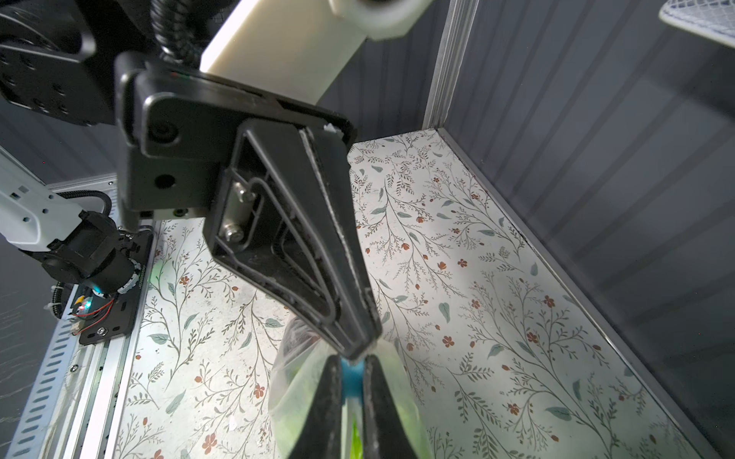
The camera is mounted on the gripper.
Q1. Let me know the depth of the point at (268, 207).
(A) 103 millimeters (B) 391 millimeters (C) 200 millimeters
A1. (A) 103 millimeters

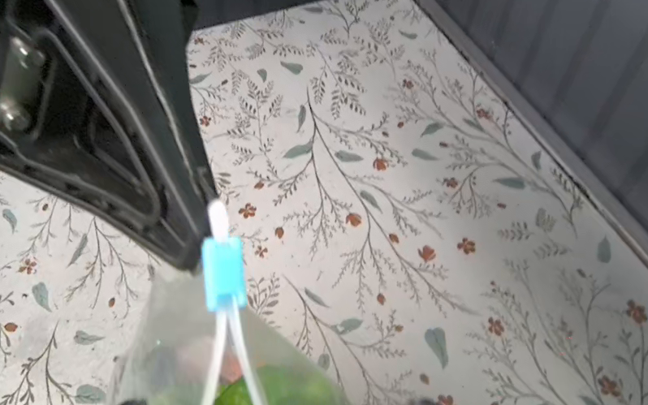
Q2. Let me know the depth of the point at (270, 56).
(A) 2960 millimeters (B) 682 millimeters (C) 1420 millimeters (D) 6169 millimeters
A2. (B) 682 millimeters

